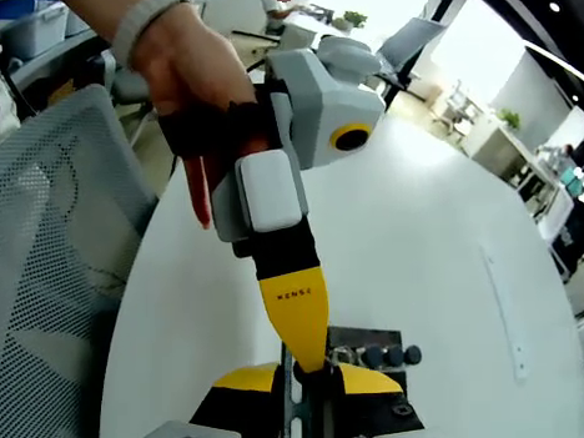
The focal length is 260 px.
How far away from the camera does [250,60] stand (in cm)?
247.5

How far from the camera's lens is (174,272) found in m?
0.24

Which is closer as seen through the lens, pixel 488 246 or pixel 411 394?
pixel 411 394

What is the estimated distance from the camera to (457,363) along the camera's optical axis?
255 mm

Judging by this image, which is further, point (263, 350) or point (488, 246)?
point (488, 246)

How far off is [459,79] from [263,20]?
3.24m

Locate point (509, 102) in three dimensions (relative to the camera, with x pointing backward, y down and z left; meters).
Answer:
(-3.298, -2.259, -3.958)

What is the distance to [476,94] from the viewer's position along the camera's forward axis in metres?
3.45

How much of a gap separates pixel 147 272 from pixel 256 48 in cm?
345.6

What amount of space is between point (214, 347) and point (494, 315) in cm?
44.2

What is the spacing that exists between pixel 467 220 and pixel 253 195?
0.55m

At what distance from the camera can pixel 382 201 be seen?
0.41 metres

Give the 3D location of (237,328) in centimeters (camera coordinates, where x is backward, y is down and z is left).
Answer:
(-22.2, 9.9, 5.0)

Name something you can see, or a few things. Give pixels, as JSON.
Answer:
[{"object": "grey mesh chair", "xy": [3, 295]}]

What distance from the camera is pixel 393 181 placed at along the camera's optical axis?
1.520 ft

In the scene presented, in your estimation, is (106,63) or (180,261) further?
(106,63)

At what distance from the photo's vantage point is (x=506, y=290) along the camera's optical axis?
1.287 feet

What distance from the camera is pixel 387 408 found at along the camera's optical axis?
0.06 metres
